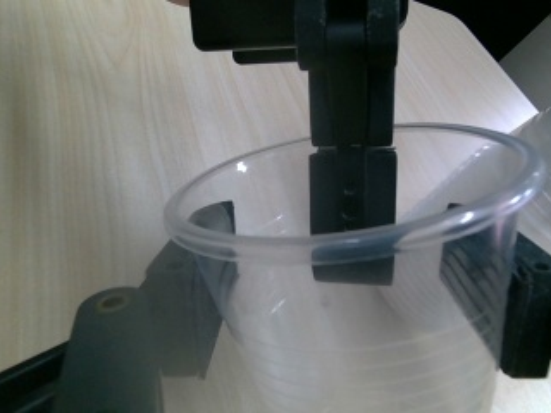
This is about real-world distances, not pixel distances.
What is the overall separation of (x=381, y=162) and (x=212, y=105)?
0.175 m

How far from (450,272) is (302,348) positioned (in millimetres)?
32

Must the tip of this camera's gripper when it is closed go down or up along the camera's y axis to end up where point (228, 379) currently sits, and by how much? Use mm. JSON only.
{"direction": "down", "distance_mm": 65}

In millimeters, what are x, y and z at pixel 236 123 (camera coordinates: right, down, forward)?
(-24, -54, 245)

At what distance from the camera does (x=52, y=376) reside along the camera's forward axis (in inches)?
2.79

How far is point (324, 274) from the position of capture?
0.215 ft

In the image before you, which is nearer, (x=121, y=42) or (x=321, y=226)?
(x=321, y=226)

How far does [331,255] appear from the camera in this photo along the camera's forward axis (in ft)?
0.208

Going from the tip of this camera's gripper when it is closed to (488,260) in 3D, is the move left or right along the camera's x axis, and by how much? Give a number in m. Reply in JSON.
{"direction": "right", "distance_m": 0.021}

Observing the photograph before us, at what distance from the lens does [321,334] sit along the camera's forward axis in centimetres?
7.1

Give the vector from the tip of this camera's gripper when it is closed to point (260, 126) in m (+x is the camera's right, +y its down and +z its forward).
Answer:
(-0.028, -0.060, 0.140)

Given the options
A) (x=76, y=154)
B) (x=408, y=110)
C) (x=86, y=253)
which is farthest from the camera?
(x=408, y=110)

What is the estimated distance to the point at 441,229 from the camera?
6.2cm

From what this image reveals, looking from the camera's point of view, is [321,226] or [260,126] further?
[260,126]

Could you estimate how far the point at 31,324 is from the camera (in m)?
0.143

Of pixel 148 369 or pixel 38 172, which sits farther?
pixel 38 172

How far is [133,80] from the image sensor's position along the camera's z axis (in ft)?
0.764

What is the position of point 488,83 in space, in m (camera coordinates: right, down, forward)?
(0.283, -0.164, 0.473)

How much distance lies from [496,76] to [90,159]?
0.535 meters

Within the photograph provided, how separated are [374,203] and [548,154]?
0.088 meters

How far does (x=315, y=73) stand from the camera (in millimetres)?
78

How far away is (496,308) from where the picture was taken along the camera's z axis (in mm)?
71

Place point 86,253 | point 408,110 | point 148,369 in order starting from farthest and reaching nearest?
point 408,110 > point 86,253 > point 148,369

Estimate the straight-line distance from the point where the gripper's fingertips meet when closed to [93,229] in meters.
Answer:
0.115

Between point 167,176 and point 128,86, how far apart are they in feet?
0.223

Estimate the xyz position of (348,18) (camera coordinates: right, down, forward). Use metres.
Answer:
(0.014, -0.037, 0.072)
